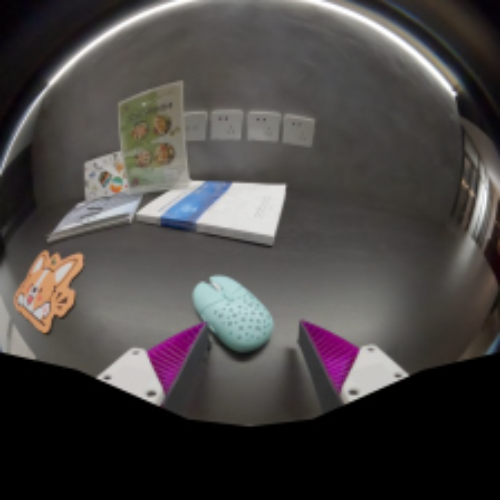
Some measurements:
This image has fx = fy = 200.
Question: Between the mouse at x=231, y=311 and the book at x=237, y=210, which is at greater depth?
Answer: book

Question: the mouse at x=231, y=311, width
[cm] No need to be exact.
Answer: 5

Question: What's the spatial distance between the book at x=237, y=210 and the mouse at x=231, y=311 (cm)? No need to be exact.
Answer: 24

